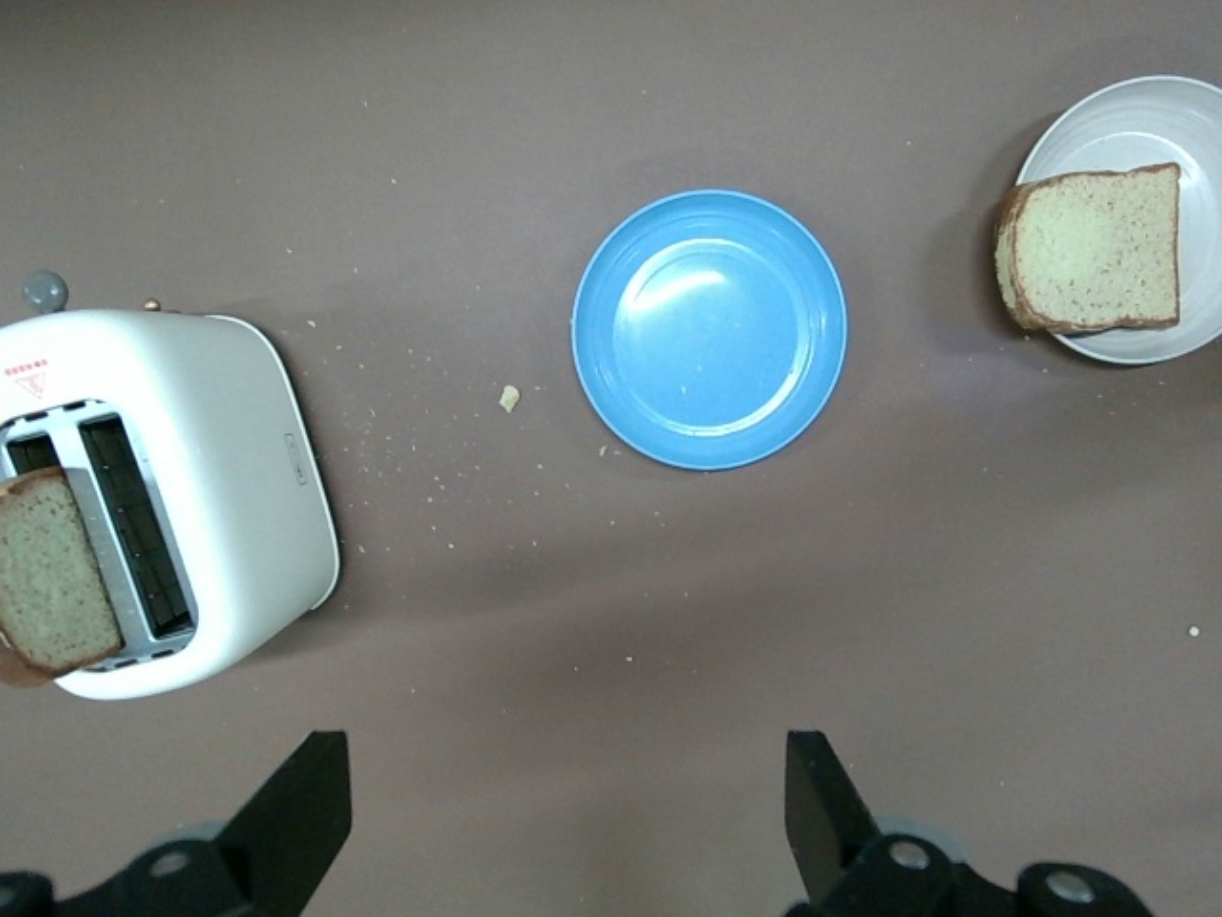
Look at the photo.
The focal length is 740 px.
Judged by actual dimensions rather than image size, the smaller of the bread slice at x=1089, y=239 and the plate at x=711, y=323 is the bread slice.
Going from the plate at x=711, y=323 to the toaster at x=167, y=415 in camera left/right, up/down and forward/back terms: 32 centimetres left, 8 centimetres down and 14 centimetres back.
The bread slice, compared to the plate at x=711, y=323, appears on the right side in the image.
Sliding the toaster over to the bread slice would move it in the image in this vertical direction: up.
